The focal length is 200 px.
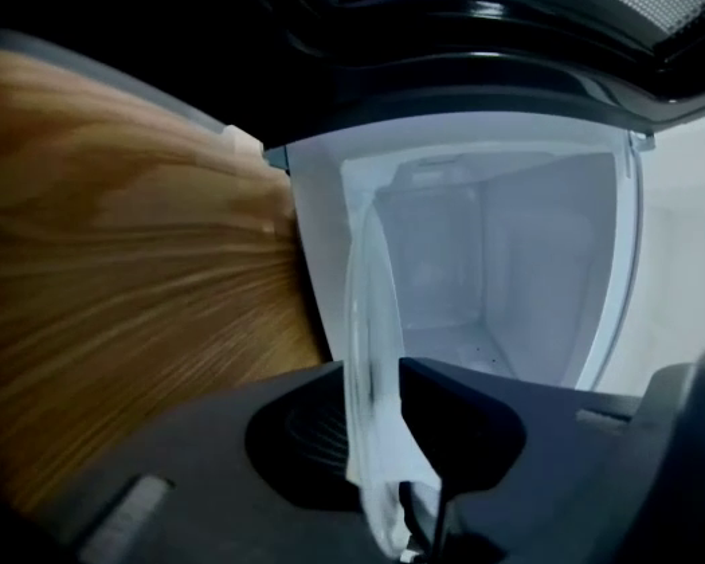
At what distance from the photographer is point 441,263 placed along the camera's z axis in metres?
0.348

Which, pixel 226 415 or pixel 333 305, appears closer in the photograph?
pixel 226 415

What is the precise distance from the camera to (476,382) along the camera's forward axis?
6.5cm

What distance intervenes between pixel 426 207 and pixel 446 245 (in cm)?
7.8

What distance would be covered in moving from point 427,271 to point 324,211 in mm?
297

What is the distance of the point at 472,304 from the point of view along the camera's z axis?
0.362 meters

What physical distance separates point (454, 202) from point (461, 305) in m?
0.203

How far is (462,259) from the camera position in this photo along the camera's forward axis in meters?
0.337

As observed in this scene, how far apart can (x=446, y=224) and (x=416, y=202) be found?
67mm

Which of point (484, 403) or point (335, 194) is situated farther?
point (335, 194)

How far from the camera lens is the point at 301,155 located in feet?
0.306

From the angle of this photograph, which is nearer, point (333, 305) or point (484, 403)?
point (484, 403)

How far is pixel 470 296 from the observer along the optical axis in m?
0.358

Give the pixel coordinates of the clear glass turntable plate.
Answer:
[368,322]

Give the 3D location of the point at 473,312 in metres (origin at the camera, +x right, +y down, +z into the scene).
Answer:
(0.242, 0.066, 0.366)

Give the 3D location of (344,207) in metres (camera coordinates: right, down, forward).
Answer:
(-0.005, -0.039, 0.103)

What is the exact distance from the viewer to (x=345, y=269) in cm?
11.6

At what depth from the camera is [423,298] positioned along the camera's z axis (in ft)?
1.237
